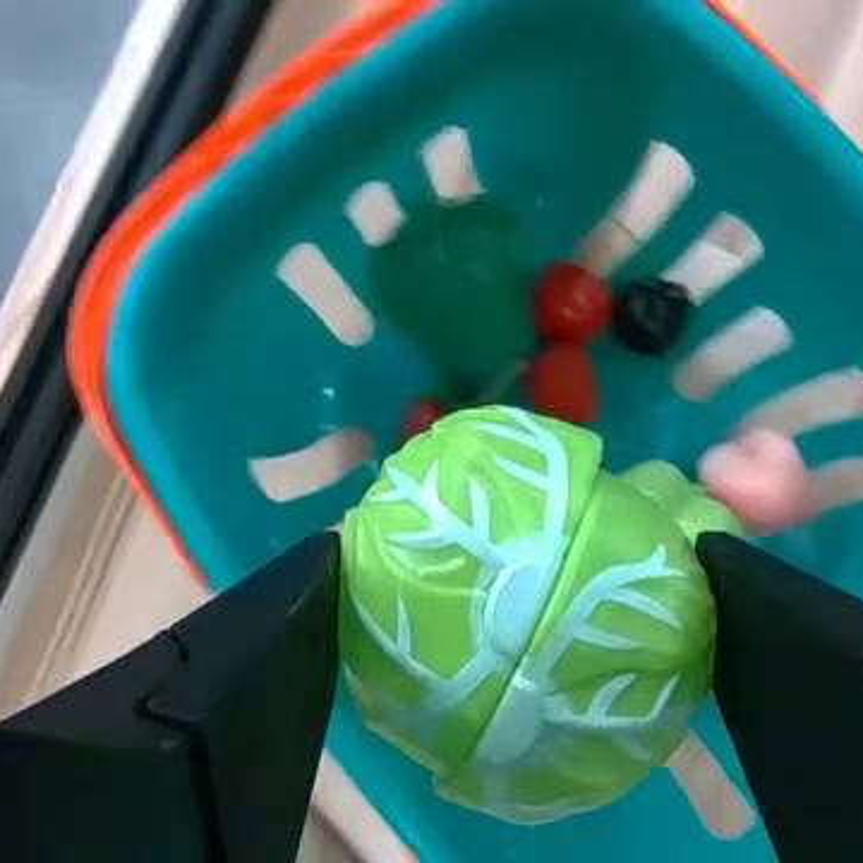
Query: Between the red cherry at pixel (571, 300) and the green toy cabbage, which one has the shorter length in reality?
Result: the red cherry
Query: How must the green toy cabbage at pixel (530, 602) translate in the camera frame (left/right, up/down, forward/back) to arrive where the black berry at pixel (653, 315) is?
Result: right 5.1 cm, up 5.6 cm and forward 15.2 cm
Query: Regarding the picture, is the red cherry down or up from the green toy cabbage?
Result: up
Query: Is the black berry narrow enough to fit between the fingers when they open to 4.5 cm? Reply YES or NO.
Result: YES
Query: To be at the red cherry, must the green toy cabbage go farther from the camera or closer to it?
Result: farther
